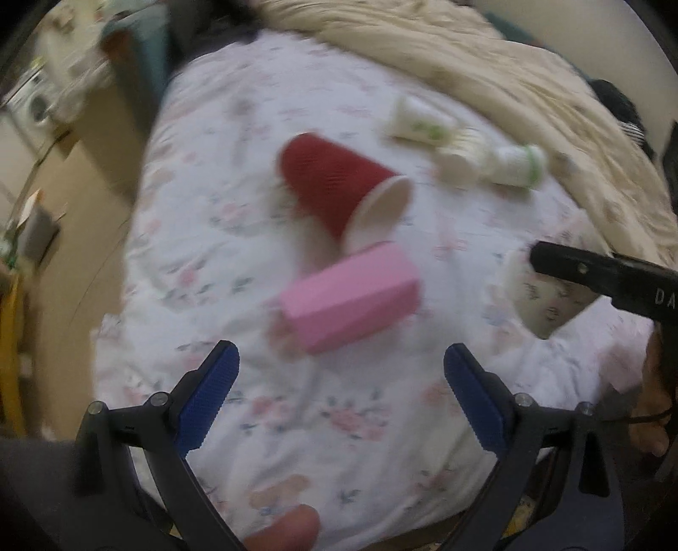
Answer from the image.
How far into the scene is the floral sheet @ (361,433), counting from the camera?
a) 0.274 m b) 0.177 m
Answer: b
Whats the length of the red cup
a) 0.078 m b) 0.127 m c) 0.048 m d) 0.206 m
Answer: b
